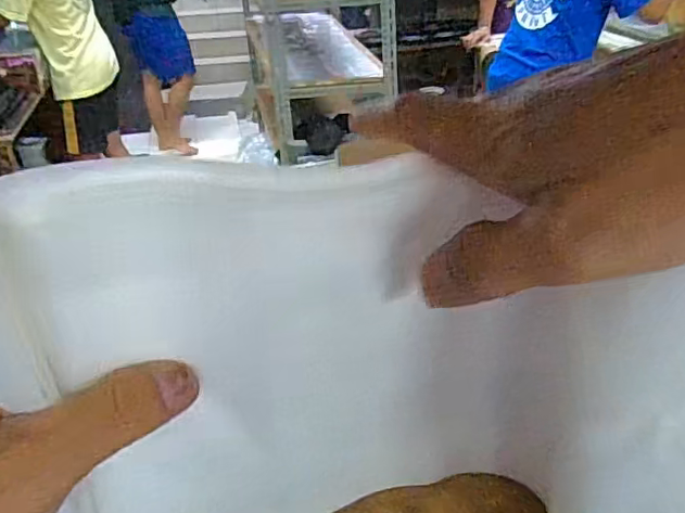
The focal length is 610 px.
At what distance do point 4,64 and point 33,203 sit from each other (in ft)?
8.814

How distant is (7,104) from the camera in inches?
97.55

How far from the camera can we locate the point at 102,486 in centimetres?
24.5

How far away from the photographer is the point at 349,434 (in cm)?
26.4

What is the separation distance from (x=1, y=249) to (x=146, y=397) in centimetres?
6.7

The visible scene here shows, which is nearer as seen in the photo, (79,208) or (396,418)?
(79,208)

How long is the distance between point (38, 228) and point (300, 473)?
147mm

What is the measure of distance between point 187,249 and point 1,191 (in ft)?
0.182

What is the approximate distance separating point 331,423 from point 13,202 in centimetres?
14.6

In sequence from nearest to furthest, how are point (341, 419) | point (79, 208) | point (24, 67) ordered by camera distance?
1. point (79, 208)
2. point (341, 419)
3. point (24, 67)

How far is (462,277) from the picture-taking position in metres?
0.184

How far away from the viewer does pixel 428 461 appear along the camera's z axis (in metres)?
0.289

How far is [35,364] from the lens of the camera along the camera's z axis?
7.47 inches

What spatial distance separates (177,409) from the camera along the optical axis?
0.215 m

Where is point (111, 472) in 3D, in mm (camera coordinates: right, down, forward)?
(-90, 84, 243)

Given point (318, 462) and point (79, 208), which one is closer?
point (79, 208)

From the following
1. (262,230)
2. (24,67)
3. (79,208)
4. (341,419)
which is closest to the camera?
(79,208)

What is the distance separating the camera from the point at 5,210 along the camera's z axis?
170 millimetres

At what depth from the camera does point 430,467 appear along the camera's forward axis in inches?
11.41

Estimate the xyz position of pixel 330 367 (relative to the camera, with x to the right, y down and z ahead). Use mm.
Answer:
(-4, 43, 235)

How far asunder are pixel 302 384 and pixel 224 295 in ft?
0.158

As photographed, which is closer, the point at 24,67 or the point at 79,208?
the point at 79,208

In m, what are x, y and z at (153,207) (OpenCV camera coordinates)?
(-0.059, -0.015, 0.195)
